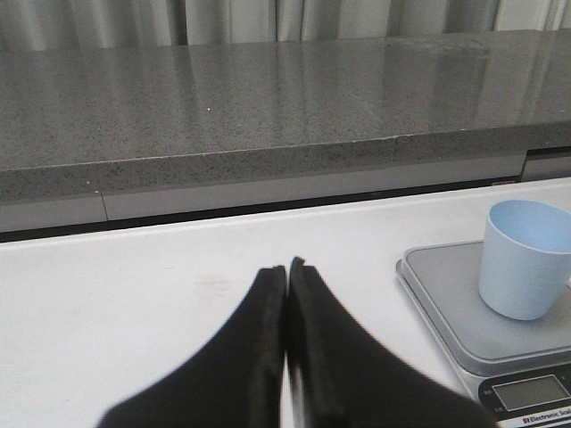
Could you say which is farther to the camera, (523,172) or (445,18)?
(445,18)

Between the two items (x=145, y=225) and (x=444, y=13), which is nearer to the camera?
(x=145, y=225)

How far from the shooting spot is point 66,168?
19.64 inches

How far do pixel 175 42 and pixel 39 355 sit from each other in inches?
32.42

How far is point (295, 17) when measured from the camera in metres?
1.062

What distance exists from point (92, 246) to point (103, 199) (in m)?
0.058

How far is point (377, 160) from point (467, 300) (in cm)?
22.9

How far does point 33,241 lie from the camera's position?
0.534 metres

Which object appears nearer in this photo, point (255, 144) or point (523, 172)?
point (255, 144)

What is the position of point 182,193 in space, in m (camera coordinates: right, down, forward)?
(-0.132, -0.001, 0.555)

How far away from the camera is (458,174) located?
637mm

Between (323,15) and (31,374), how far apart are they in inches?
38.68

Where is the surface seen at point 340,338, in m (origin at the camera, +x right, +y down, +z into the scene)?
(0.010, 0.026, 0.080)

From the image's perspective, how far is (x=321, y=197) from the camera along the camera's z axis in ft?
1.987

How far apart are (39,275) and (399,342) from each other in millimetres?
384

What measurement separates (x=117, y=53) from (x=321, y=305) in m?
1.000

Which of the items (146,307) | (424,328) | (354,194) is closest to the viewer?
(424,328)

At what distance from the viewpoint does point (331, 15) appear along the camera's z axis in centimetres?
110.7

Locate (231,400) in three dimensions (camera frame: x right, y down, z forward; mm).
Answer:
(-8, 29, 61)

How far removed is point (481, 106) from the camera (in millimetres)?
659

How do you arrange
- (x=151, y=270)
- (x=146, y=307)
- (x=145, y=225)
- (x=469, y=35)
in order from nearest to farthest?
(x=146, y=307) < (x=151, y=270) < (x=145, y=225) < (x=469, y=35)

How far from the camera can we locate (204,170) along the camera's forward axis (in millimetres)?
534

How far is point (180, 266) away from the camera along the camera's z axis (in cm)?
49.4
